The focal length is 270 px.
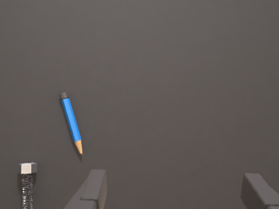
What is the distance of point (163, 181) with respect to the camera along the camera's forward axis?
1.181 feet

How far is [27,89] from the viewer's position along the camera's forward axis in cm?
33.6

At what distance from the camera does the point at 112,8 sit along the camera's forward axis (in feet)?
1.227

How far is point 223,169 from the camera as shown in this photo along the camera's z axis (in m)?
0.381

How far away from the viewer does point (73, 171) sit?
1.102ft

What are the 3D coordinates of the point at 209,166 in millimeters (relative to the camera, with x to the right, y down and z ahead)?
(97, 86, 377)

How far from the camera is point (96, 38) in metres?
0.364

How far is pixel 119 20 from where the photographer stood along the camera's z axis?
1.227ft

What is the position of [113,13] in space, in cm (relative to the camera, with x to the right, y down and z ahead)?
(-3.7, -12.8, 37.4)

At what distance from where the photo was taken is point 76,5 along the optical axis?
36.3cm

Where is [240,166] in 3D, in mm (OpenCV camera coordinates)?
(143, 87, 387)

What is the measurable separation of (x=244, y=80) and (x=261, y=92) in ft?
0.106

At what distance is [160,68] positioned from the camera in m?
0.379
